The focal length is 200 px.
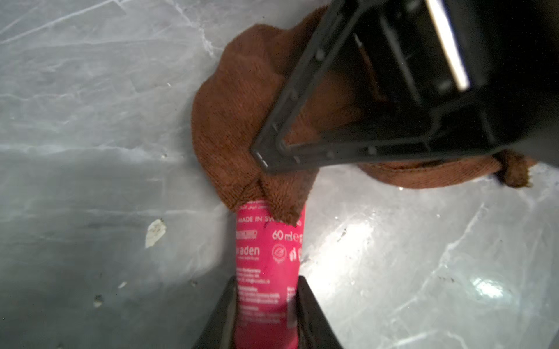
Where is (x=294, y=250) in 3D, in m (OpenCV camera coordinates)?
(0.011, 0.033, 0.092)

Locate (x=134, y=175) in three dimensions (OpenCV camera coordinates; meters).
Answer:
(-0.073, 0.000, 0.104)

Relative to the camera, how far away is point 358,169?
123 mm

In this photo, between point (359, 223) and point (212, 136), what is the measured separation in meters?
0.095

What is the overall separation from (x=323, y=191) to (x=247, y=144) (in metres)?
0.053

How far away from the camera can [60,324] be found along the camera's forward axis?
0.286ft

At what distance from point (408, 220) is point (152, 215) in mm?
148

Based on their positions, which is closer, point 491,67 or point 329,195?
point 491,67

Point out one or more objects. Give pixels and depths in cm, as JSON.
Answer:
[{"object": "small white crumb", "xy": [155, 232], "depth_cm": 10.0}, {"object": "marble table", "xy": [90, 121], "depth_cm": 10.7}, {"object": "pink toothpaste tube", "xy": [268, 256], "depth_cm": 8.7}, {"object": "brown cloth", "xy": [241, 121], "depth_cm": 9.3}]

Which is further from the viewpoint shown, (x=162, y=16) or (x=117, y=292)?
(x=162, y=16)

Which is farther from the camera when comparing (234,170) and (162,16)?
(162,16)

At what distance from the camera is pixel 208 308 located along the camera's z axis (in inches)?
3.78

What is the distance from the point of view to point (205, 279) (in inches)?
3.88

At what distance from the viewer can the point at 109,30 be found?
0.390 ft

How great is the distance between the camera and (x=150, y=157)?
107mm

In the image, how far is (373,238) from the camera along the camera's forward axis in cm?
11.5

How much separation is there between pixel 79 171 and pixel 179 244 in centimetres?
6.3

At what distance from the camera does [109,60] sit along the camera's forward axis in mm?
115
